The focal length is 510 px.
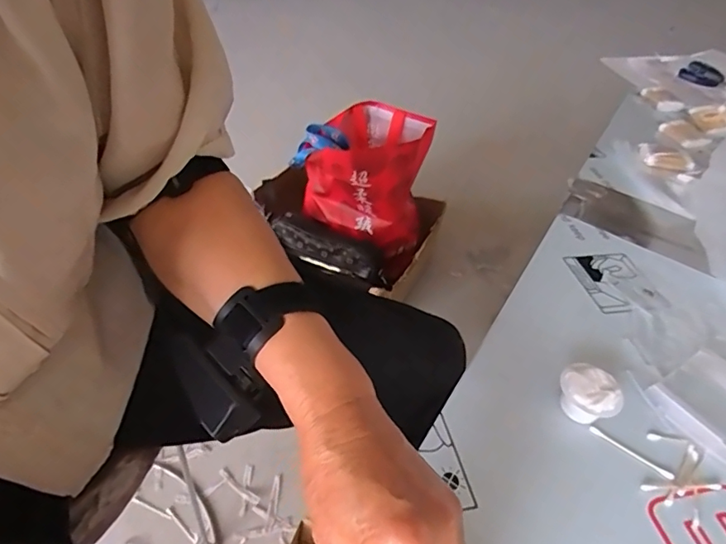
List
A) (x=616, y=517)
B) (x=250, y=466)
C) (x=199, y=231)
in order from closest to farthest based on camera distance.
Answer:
(x=199, y=231)
(x=616, y=517)
(x=250, y=466)

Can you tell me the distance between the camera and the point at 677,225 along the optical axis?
0.722m

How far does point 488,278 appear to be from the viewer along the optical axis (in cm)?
126.2

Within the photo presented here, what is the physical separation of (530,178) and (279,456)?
37.64 inches

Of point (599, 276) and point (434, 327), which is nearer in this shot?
point (434, 327)

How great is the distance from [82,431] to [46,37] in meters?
0.243

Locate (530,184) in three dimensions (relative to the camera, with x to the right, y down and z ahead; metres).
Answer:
(0.442, -0.230, 1.350)

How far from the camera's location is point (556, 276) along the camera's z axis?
60.4cm

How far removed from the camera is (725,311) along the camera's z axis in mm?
581

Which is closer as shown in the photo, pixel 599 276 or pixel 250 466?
pixel 599 276

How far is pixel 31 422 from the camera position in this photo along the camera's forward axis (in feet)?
0.965

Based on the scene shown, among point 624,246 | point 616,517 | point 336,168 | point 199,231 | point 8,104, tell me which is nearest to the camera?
point 8,104

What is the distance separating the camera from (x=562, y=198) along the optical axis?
1234 millimetres

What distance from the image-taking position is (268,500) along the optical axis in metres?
0.814

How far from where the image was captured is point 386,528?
23.0 centimetres

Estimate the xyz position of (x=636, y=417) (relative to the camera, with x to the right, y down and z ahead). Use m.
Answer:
(0.251, 0.134, 0.469)

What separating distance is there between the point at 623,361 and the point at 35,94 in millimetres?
524

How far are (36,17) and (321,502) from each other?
0.784ft

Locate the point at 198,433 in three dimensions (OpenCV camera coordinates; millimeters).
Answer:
(-136, 133, 422)

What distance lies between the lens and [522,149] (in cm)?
144.1

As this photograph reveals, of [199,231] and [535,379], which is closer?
[199,231]

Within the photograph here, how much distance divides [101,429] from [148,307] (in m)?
0.089

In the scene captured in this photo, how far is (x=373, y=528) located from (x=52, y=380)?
202mm
